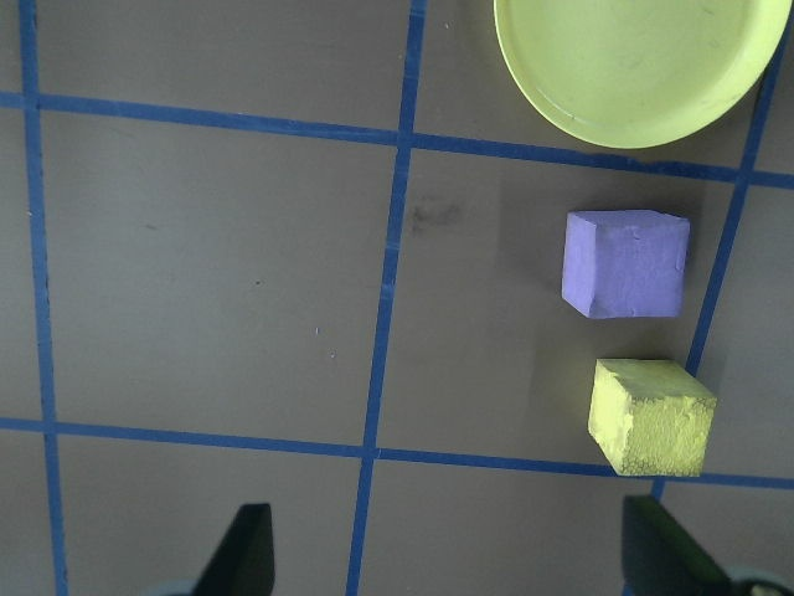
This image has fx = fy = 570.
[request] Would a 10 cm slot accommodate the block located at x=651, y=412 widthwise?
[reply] yes
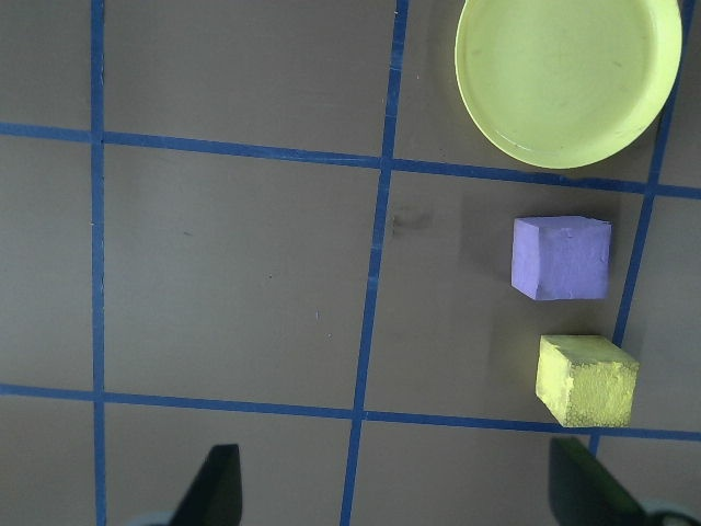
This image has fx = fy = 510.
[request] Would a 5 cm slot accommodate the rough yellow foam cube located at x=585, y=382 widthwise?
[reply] no
